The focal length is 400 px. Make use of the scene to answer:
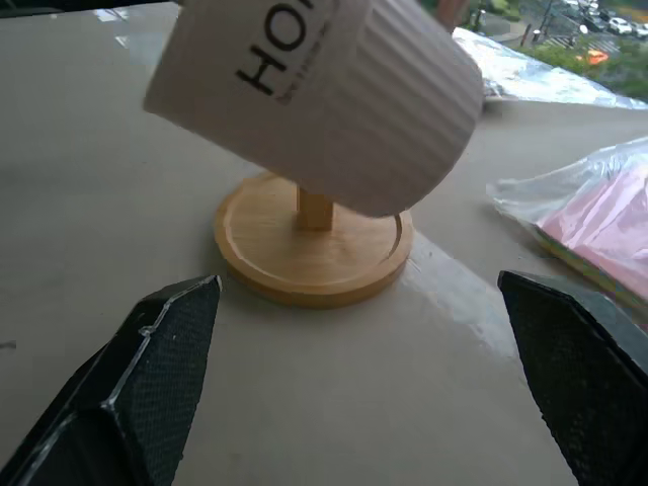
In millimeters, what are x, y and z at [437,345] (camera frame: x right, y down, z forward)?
(54, 47, 182)

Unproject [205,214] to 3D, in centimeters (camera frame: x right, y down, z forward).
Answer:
(-6.8, -1.7, 23.9)

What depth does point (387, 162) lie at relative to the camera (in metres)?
0.140

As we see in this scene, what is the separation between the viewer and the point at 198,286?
8.8cm

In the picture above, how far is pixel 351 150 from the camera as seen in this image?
13.4cm

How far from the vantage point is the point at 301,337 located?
0.175 metres

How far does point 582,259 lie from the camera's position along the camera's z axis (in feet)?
0.712

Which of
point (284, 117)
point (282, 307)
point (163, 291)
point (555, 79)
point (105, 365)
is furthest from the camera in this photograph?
point (555, 79)

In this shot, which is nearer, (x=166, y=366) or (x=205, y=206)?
(x=166, y=366)

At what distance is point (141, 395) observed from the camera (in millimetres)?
62

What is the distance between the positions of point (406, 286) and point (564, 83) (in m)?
0.391

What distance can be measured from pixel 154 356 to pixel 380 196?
0.349 feet

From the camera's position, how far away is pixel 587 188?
253mm

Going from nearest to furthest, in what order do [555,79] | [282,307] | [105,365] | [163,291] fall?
[105,365] → [163,291] → [282,307] → [555,79]

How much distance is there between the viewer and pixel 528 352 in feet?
0.287

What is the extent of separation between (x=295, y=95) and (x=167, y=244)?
137 millimetres

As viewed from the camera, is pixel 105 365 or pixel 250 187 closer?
pixel 105 365

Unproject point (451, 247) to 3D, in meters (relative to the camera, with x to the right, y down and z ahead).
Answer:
(0.079, 0.003, 0.237)

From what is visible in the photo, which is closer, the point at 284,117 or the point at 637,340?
the point at 637,340

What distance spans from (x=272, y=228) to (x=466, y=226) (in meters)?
0.122

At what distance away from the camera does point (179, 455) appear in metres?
0.074

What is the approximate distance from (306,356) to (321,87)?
106 millimetres

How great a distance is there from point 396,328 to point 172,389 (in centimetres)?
13.2
